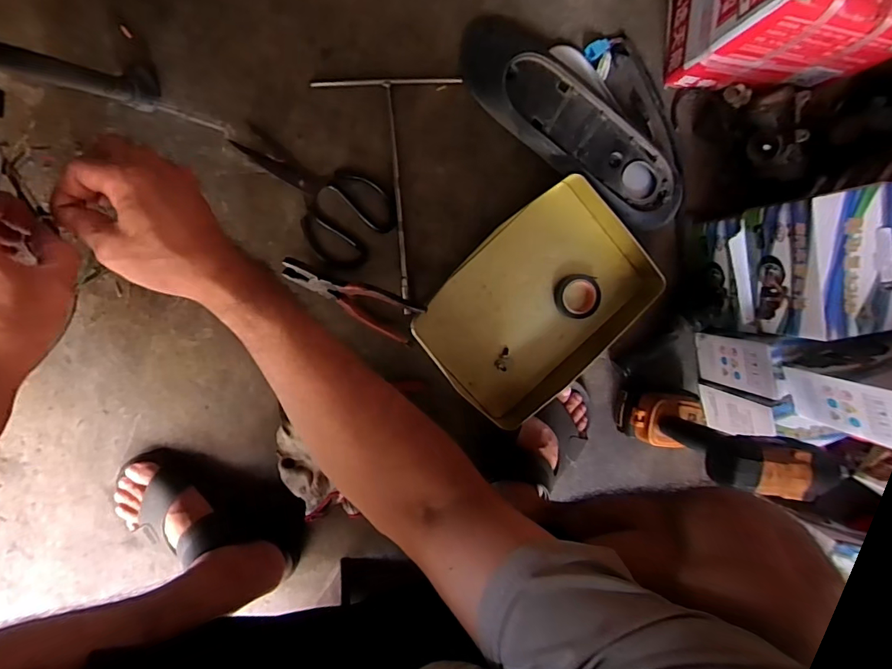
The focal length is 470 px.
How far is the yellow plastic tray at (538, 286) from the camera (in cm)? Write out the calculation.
Edges: (450, 384), (622, 222)
Real size across the view ≈ 32.5 cm
Apparent size = √((622 − 450)² + (384 − 222)²) = 236 px
Distance from the camera = focal length × real size / apparent size = 470 × 32.5 / 236 = 64.7 cm
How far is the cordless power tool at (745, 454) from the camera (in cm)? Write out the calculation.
Edges: (619, 404), (834, 487)
Real size across the view ≈ 29.2 cm
Apparent size = √((834 − 619)² + (487 − 404)²) = 230 px
Distance from the camera = focal length × real size / apparent size = 470 × 29.2 / 230 = 59.7 cm
